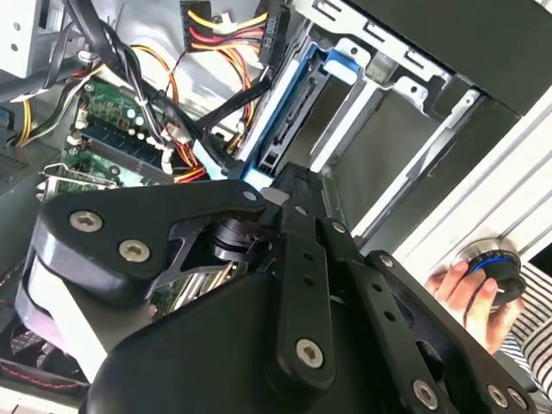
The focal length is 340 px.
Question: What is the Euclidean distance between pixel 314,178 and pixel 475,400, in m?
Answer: 0.102 m.

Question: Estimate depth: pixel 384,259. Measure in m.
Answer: 0.118 m.

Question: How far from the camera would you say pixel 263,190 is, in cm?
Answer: 13.1 cm.

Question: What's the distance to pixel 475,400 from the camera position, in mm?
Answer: 77 mm.

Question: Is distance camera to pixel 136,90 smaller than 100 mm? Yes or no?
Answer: No.

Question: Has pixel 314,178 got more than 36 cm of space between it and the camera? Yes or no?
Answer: No.

